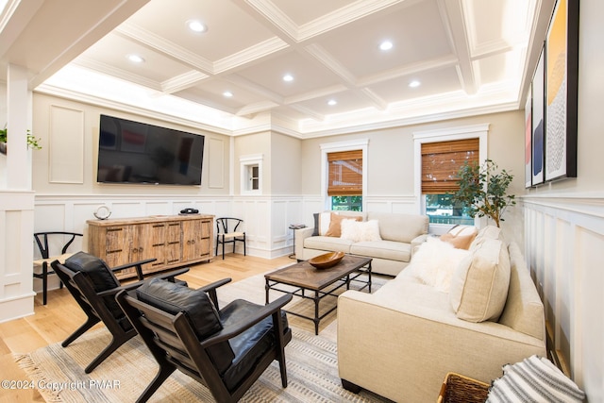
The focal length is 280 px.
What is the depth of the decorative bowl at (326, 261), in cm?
297.4
